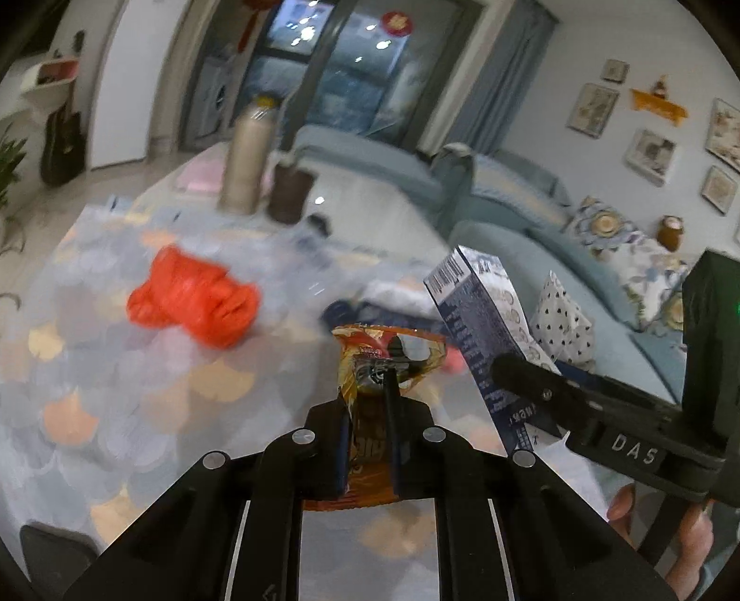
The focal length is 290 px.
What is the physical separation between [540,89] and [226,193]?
8.464 ft

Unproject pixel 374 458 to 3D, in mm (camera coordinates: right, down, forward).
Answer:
(2, 60, 99)

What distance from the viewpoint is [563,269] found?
927 millimetres

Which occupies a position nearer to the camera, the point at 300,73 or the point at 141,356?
the point at 141,356

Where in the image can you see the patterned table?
[111, 397]

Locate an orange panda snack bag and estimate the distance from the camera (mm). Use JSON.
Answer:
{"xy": [371, 369], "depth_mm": 120}

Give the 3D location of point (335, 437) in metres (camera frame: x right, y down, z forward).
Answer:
(-0.010, 0.040, 0.078)

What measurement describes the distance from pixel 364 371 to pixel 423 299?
229 millimetres

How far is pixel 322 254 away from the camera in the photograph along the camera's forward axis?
1.080 feet

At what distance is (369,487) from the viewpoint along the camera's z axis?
0.303 ft

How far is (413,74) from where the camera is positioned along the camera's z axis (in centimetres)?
182.6

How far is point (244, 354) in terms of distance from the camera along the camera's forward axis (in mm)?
235

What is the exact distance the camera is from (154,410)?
15.8 centimetres

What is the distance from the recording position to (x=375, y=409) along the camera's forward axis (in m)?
0.11

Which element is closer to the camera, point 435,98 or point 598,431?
point 598,431

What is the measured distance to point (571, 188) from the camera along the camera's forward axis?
4.721 ft

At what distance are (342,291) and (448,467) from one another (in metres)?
0.25

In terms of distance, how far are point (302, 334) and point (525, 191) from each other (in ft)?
4.05

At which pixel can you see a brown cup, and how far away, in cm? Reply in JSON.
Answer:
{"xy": [288, 195], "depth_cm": 43.3}

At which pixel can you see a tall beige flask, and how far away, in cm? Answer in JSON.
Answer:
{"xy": [246, 166], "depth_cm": 37.5}

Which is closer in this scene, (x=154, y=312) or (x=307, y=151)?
(x=154, y=312)
